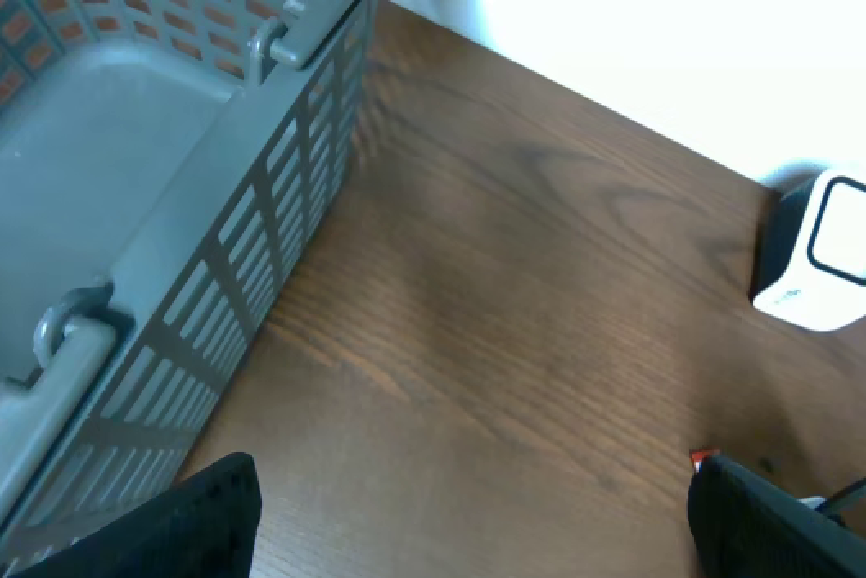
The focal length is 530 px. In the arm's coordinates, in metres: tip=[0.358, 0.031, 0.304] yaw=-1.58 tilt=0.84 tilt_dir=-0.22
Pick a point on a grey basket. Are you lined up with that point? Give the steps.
Grey basket: pixel (144, 171)
Going straight down, the gripper lands at: (368, 490)
Error right in the image ≈ -0.190 m
Error up in the image ≈ 0.231 m
Image right, in the arm's axes = (cos(yaw), sin(yaw)) = (cos(-1.58), sin(-1.58)) = (-0.009, -1.000)
Image up, in the arm's axes = (-sin(yaw), cos(yaw)) = (1.000, -0.009)
Move = error right * image right + error up * image up = -0.190 * (-0.009, -1.000) + 0.231 * (1.000, -0.009) = (0.233, 0.188) m
Goal = tip + move = (0.358, 0.031) + (0.233, 0.188) = (0.591, 0.219) m
Distance to move = sqrt(0.233^2 + 0.188^2) = 0.299 m
Lined up (within 0.02 m)? 0.299 >= 0.02, so no
